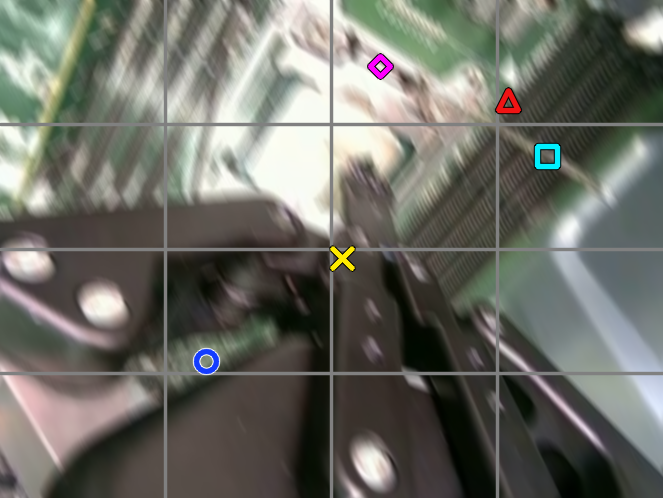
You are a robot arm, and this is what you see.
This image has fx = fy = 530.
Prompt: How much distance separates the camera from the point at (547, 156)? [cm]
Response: 18.5

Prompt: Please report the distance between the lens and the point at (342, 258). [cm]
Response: 11.2

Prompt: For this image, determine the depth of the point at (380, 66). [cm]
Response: 16.6

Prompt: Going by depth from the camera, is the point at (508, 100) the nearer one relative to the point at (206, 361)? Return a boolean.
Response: true

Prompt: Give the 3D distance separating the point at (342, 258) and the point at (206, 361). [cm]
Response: 14.9

